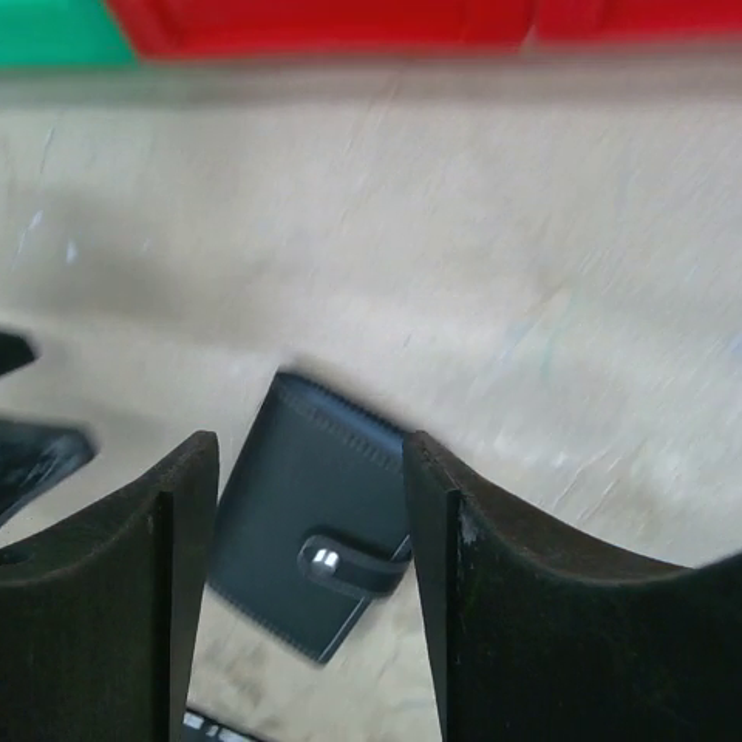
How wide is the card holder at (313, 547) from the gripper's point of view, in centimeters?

7.9 centimeters

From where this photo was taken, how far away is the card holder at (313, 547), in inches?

9.3 inches

